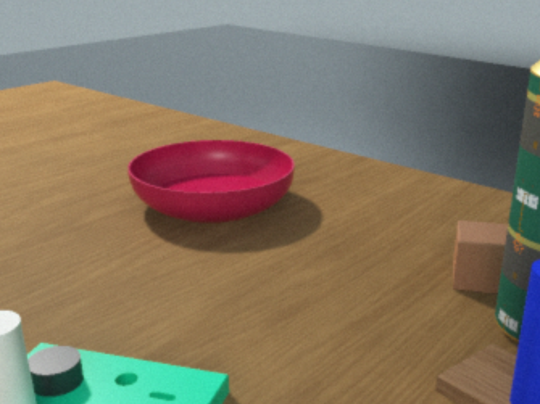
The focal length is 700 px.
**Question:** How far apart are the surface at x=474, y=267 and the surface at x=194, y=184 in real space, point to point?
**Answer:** ~229 millimetres

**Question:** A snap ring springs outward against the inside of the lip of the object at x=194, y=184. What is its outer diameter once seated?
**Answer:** ~111 millimetres

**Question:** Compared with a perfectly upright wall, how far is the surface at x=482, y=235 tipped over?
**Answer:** ~89 deg

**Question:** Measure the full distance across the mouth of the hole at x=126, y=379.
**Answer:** ~9 millimetres

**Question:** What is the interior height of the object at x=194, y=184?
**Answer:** ~23 millimetres

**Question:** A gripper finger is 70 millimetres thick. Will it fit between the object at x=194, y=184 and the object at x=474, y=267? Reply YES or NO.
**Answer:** YES

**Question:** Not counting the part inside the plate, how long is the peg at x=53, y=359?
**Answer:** ~11 millimetres

